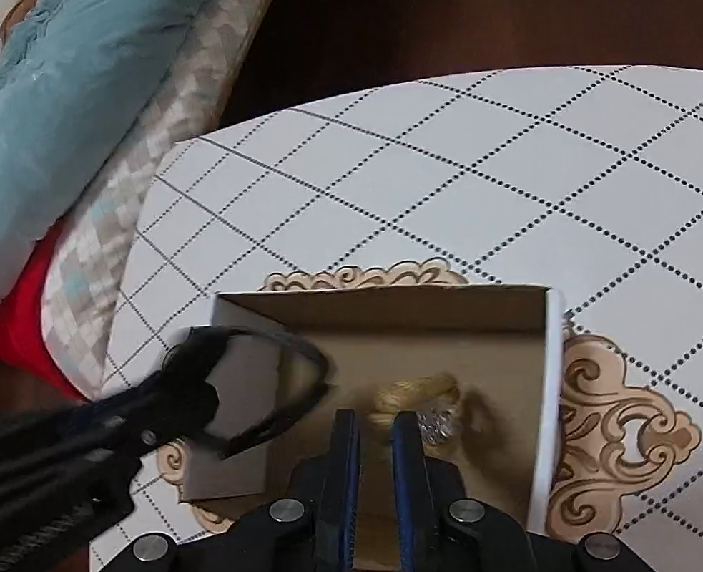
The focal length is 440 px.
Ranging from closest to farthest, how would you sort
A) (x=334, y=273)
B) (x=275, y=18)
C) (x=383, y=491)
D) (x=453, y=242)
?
(x=383, y=491) < (x=453, y=242) < (x=334, y=273) < (x=275, y=18)

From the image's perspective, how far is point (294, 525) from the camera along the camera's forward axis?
0.237 feet

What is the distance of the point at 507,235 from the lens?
245 mm

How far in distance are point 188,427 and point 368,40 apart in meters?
1.081

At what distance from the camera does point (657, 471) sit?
16.9 centimetres

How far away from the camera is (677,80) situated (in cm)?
21.8

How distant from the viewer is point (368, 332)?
262 mm

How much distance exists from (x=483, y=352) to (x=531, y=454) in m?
0.060

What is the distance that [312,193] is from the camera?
0.321m

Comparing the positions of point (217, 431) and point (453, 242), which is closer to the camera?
point (217, 431)

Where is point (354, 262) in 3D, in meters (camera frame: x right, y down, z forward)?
(0.002, -0.015, 0.286)

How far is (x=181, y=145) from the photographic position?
0.428 m

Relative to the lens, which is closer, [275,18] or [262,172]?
[262,172]

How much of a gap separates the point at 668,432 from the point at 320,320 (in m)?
0.204

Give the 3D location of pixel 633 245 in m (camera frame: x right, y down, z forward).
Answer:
(0.156, -0.024, 0.209)

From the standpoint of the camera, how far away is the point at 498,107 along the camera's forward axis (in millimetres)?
273

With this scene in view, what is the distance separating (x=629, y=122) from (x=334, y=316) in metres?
0.225

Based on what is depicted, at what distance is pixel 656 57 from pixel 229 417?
3.253 feet

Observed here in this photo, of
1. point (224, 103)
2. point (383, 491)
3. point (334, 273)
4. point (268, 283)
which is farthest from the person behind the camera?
point (224, 103)

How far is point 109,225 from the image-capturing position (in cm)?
43.0

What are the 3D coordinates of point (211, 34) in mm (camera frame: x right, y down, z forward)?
(-194, -345, 511)

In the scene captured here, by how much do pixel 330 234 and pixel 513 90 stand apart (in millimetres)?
164

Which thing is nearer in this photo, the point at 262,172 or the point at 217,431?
the point at 217,431
